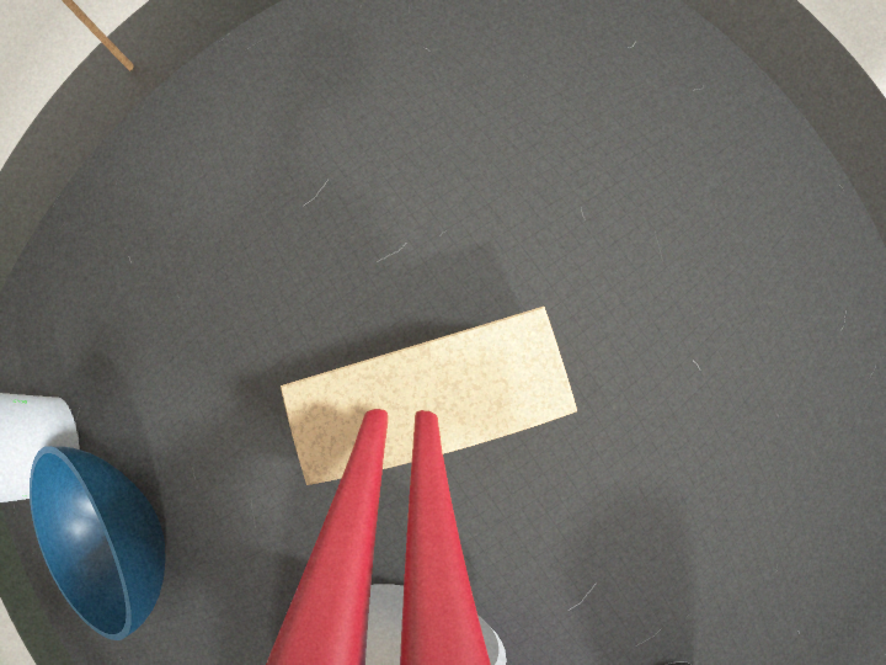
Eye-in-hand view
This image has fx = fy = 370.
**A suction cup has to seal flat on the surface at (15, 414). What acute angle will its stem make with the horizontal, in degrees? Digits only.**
0

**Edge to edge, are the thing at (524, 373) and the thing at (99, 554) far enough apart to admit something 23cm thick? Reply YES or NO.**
NO

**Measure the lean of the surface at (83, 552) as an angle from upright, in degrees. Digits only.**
26

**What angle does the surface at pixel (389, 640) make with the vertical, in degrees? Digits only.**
0

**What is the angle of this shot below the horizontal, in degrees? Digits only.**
80

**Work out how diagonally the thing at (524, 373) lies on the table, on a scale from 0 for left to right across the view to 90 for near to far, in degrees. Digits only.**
16

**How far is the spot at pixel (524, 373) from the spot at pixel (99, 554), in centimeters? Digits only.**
29

